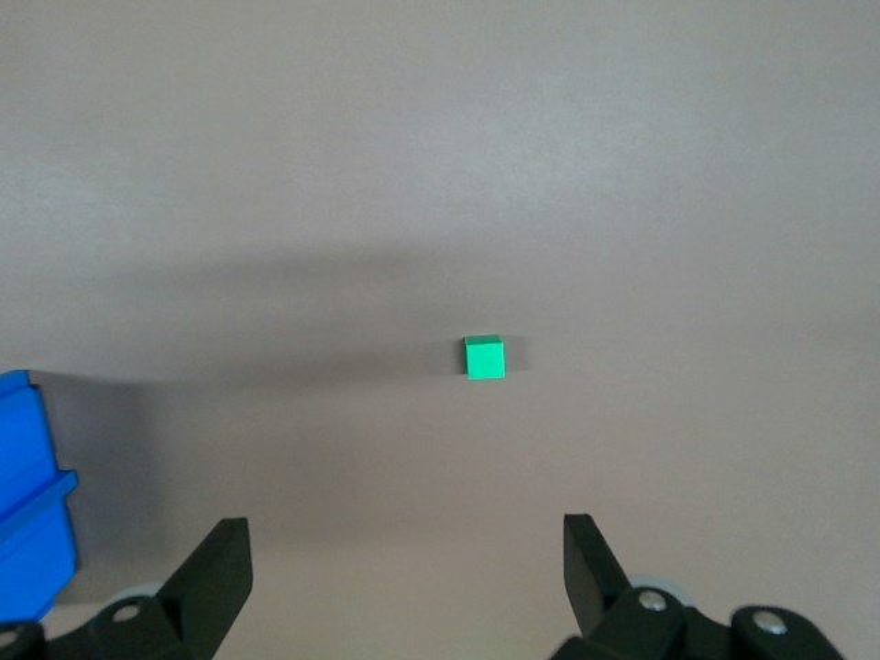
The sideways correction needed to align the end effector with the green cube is two inches to the right.
